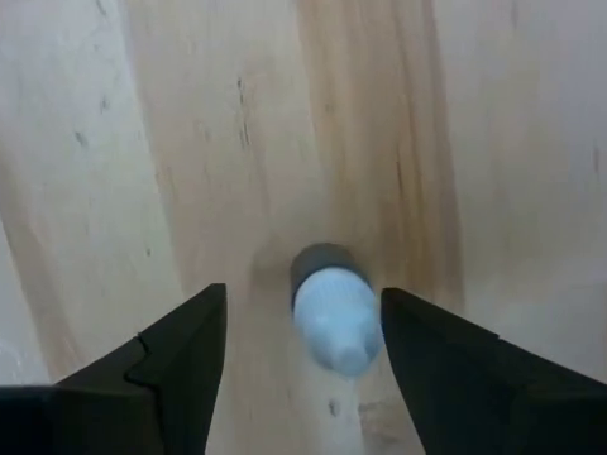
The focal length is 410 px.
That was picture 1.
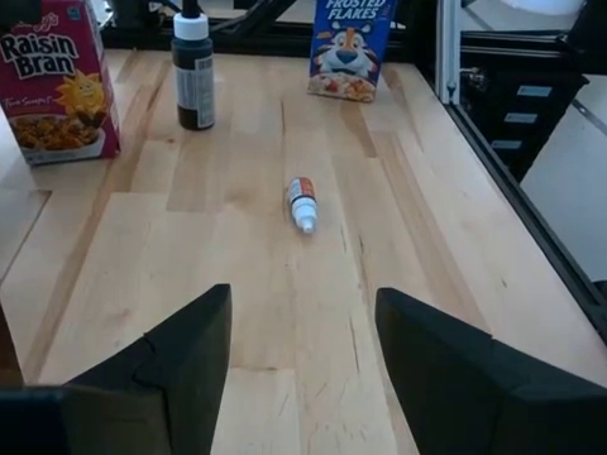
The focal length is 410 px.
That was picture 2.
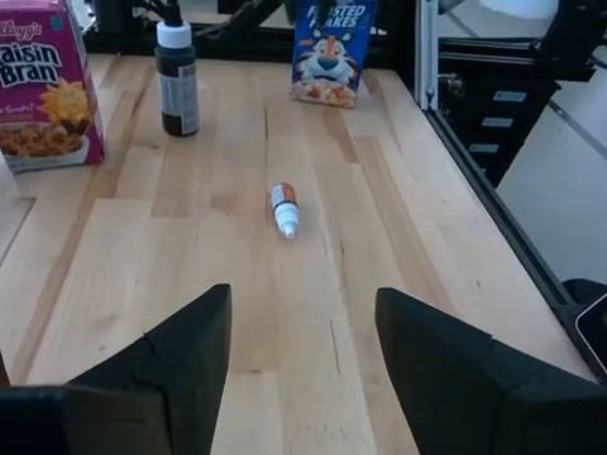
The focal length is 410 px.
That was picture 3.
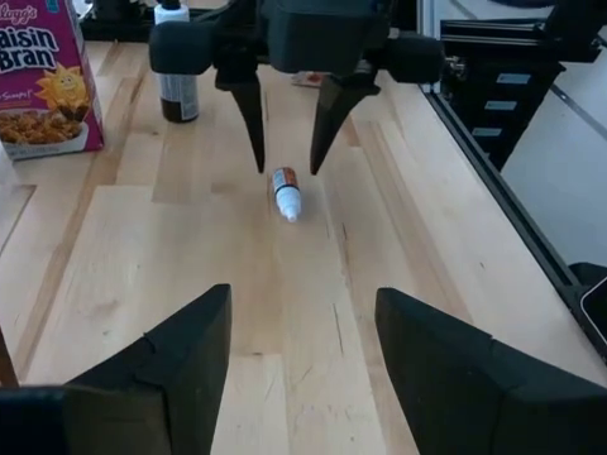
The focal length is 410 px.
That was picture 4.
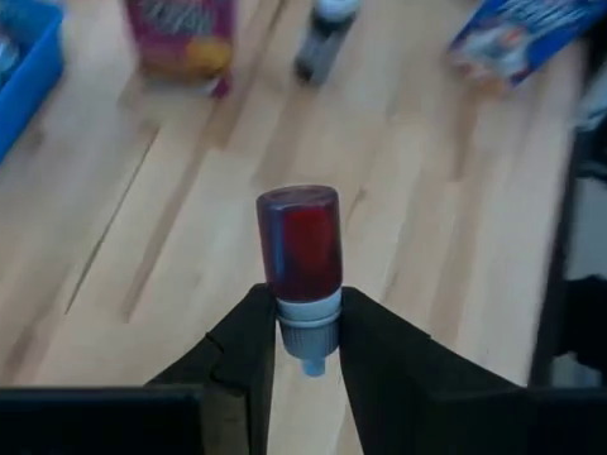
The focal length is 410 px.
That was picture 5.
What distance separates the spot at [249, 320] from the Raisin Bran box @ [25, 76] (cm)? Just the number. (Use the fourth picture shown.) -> 23.2
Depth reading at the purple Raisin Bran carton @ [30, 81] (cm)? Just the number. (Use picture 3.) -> 27.2
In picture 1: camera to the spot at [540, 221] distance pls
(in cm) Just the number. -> 11.6
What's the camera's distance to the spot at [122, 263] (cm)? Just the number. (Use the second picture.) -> 25.3
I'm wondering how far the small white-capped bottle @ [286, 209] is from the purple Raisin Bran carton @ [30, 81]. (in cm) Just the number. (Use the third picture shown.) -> 20.2
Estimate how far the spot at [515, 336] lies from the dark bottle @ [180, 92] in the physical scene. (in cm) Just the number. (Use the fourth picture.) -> 31.7
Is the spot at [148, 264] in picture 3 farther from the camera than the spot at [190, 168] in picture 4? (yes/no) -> No.
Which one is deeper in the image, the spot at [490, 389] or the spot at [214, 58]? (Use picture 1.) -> spot at [214, 58]
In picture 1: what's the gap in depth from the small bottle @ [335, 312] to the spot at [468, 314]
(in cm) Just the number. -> 3.2
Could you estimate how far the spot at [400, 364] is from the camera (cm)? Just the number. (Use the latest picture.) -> 6.7
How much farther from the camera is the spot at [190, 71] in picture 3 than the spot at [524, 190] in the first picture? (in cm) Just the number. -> 23.1
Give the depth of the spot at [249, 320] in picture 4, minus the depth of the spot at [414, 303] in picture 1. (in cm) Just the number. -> 14.0
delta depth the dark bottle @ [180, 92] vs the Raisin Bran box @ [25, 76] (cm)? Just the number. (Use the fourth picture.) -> 8.5
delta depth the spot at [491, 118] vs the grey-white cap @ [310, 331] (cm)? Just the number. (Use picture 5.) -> 31.7
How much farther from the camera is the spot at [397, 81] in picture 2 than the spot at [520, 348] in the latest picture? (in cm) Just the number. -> 14.3
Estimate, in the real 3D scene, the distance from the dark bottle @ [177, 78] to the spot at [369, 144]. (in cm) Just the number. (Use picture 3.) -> 19.1
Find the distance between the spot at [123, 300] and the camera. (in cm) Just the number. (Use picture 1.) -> 11.3
